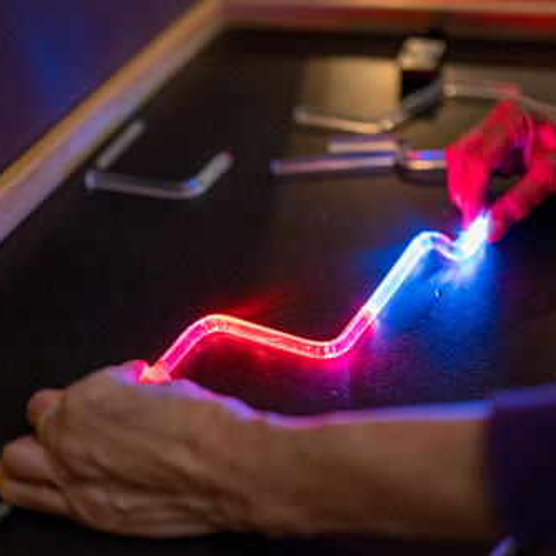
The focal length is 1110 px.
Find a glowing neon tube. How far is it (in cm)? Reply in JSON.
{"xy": [352, 327], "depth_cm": 58.2}
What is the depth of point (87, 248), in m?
0.665
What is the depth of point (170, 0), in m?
0.871
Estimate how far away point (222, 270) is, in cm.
64.2
